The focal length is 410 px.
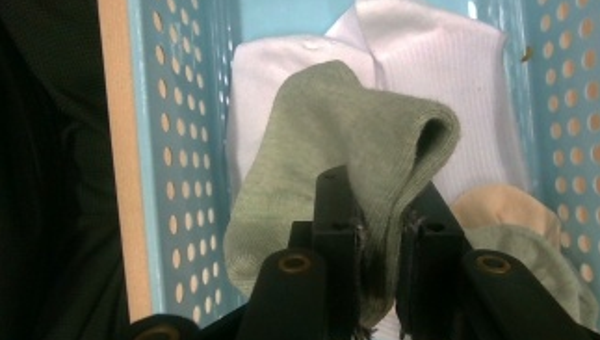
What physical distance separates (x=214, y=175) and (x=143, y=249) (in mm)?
65

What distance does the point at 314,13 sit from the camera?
0.25 m

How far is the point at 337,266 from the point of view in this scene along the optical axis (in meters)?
0.08

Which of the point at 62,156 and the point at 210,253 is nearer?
the point at 210,253

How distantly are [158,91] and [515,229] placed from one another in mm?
174

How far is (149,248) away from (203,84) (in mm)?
104

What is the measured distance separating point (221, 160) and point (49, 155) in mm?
122

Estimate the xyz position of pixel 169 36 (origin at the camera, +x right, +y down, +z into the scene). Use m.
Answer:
(-0.060, -0.062, 0.195)

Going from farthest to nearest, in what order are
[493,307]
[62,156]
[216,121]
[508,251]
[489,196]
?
[62,156]
[216,121]
[489,196]
[508,251]
[493,307]

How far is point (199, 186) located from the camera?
0.21 meters

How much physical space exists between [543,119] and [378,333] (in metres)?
0.16

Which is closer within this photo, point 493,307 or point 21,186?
point 493,307

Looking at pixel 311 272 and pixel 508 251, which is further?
pixel 508 251

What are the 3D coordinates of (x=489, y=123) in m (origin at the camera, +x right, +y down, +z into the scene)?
(0.110, -0.027, 0.227)

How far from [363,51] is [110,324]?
0.801 ft

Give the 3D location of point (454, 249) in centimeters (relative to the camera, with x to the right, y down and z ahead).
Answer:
(3.0, 1.5, 7.5)

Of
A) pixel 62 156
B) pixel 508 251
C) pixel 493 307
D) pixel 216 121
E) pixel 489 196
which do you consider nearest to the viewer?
pixel 493 307

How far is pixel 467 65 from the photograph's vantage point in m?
0.23

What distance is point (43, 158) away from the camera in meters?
0.27

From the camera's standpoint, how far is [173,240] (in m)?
0.18

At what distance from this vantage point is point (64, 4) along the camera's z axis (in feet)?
0.92

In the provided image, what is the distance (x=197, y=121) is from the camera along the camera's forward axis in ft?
0.71

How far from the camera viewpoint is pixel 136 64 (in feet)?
0.55
